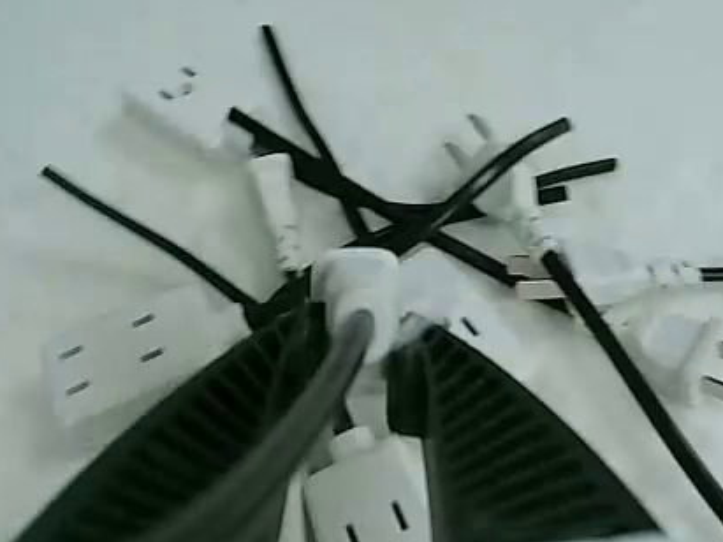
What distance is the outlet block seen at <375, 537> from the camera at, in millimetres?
184
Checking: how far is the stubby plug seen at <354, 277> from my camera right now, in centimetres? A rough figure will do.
13
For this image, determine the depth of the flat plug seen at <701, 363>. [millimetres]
212
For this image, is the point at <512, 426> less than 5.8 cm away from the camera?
No.
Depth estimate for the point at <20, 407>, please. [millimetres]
235
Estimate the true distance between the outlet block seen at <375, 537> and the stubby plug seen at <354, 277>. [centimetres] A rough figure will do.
8
